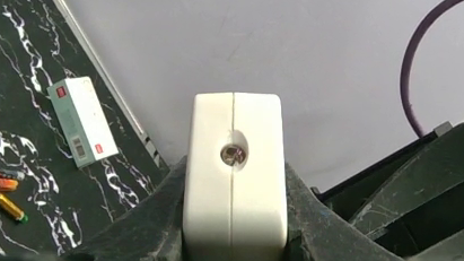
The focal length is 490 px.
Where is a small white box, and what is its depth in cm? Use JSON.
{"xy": [82, 121], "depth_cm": 62.3}
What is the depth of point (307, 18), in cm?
74.5
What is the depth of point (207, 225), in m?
0.09
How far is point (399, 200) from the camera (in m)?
0.20
